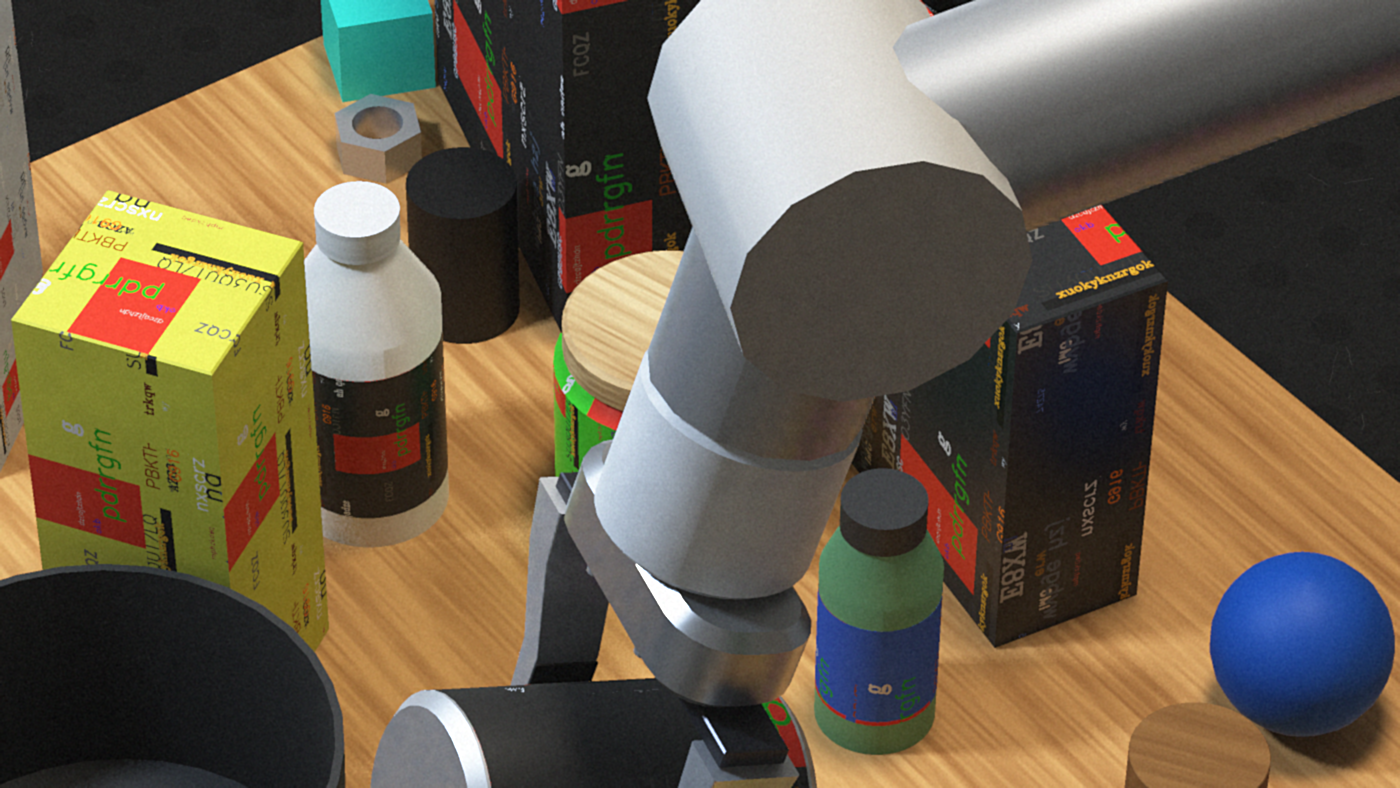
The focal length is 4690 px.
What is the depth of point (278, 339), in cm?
157.0
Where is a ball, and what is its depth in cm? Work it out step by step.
Pixel: (1302, 644)
Edge pixels: (1280, 555), (1324, 733)
Size in pixels = sqrt((1324 - 1280)^2 + (733 - 555)^2) = 183 px
True size ≈ 6.4 cm
Distance from the camera = focal length * true size / size in pixels = 4690 * 6.4 / 183 = 164.0 cm
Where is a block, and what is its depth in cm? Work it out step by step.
Pixel: (379, 46)
Edge pixels: (326, 51), (433, 47)
Size in pixels = sqrt((433 - 326)^2 + (51 - 47)^2) = 107 px
True size ≈ 4.4 cm
Distance from the camera = focal length * true size / size in pixels = 4690 * 4.4 / 107 = 192.9 cm
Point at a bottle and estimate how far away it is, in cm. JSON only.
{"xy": [879, 617], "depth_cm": 160.5}
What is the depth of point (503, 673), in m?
1.680
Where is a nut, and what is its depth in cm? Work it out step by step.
Pixel: (378, 138)
Edge pixels: (336, 141), (420, 136)
Size in pixels = sqrt((420 - 336)^2 + (141 - 136)^2) = 84 px
True size ≈ 3.3 cm
Distance from the camera = focal length * true size / size in pixels = 4690 * 3.3 / 84 = 184.2 cm
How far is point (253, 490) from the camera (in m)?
1.584
